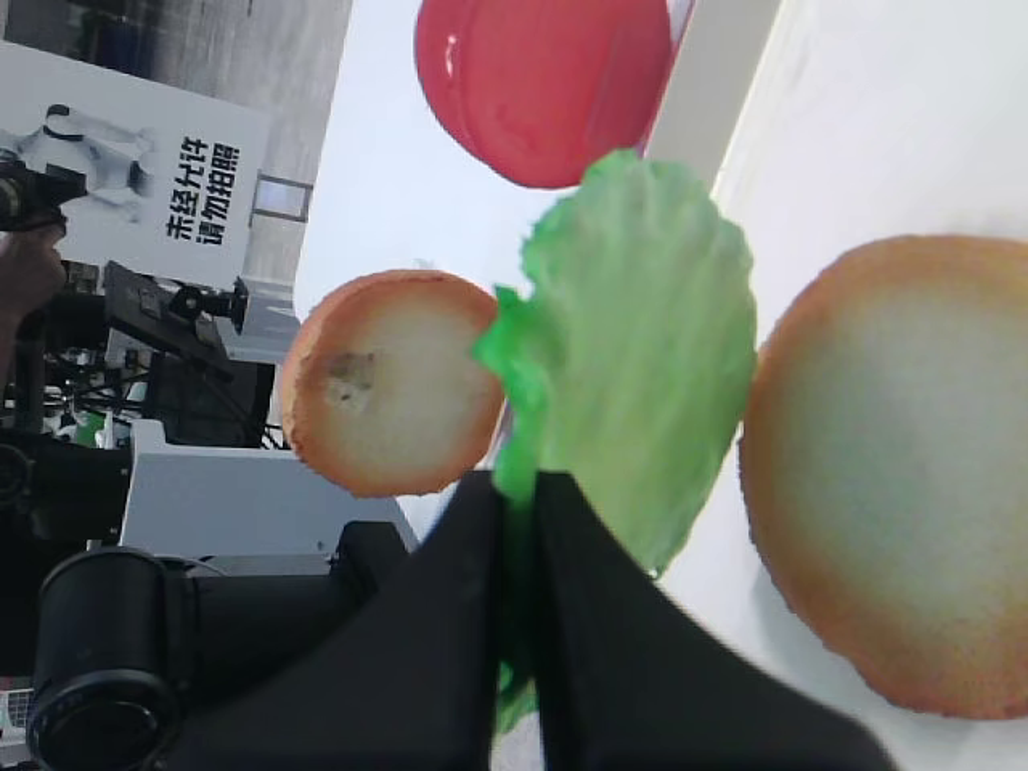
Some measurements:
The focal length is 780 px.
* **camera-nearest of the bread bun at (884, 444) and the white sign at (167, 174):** bread bun
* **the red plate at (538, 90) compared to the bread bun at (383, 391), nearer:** red plate
